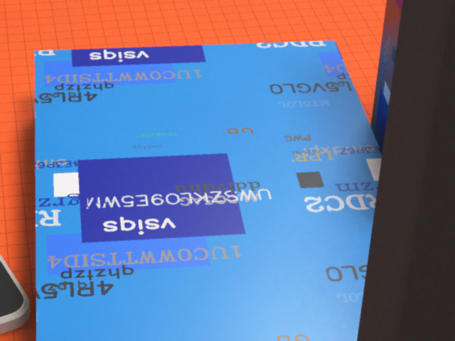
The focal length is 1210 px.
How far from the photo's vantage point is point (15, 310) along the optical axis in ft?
1.508

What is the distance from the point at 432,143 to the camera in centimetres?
23.4

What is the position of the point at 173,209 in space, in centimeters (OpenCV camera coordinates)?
(-2.1, 1.6, 47.5)

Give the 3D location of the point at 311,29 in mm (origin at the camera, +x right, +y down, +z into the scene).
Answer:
(46, -78, 665)

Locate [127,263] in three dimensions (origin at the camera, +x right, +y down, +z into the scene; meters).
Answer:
(-0.037, 0.035, 0.447)

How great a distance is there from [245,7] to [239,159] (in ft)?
0.654

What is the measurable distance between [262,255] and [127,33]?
23.6cm

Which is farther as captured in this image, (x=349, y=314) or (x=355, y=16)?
(x=355, y=16)

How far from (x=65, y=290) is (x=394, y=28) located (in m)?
0.176

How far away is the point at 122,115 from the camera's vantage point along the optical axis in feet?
1.736

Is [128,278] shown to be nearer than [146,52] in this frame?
Yes

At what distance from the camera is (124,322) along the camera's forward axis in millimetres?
421

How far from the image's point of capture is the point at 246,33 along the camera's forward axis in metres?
0.659

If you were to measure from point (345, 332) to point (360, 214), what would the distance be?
0.069 meters

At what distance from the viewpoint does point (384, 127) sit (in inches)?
20.59

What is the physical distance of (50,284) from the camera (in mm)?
436

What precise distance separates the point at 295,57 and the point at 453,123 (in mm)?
348

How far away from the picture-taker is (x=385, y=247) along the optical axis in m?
0.253

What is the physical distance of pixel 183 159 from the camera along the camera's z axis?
503mm

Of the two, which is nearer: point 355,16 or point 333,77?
point 333,77

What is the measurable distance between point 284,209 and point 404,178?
0.236 meters

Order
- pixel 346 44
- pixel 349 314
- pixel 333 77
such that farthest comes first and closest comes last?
pixel 346 44
pixel 333 77
pixel 349 314

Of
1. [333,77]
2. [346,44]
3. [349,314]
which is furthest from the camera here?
[346,44]
